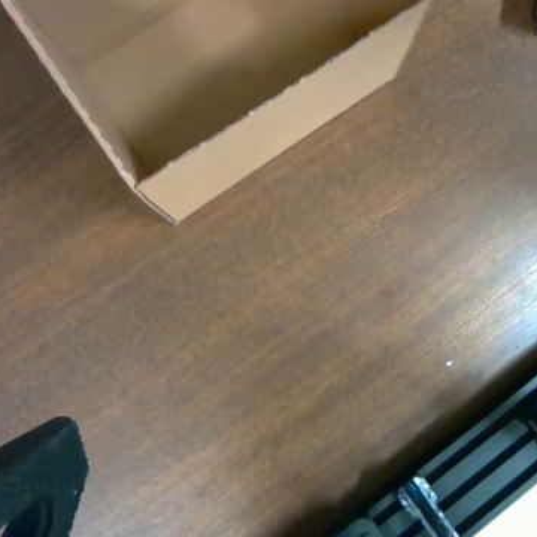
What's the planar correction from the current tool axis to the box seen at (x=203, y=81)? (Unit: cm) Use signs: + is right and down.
[-8.8, -4.1]
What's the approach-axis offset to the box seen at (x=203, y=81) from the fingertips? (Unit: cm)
29.9
